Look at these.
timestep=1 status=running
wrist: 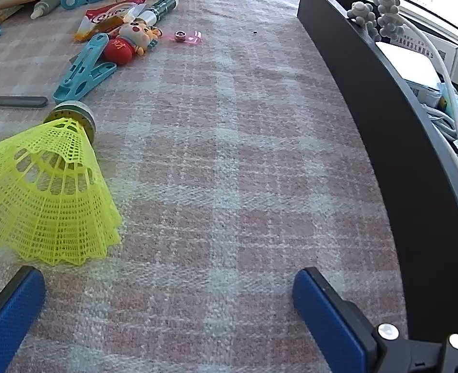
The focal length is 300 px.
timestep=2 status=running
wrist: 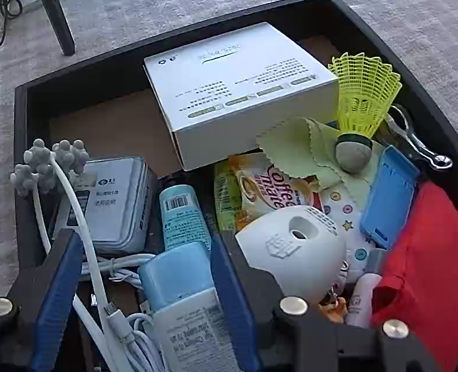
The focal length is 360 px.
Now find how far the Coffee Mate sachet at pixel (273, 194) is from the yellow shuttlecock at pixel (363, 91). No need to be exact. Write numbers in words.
ten centimetres
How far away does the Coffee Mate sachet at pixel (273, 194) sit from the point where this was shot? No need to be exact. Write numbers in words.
twenty-four centimetres
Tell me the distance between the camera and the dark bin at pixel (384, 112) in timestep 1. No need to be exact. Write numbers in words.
sixteen centimetres
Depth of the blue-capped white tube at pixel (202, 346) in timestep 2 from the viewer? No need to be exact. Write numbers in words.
seventeen centimetres
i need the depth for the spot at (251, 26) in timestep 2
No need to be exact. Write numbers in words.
thirty-one centimetres
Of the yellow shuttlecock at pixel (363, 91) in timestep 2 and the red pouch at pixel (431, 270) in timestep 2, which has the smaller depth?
the red pouch
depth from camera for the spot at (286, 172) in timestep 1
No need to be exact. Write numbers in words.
fifteen centimetres
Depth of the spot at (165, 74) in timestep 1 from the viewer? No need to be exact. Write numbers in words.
nineteen centimetres
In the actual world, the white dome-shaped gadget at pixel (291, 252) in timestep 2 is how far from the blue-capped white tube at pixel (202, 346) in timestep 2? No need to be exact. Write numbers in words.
six centimetres
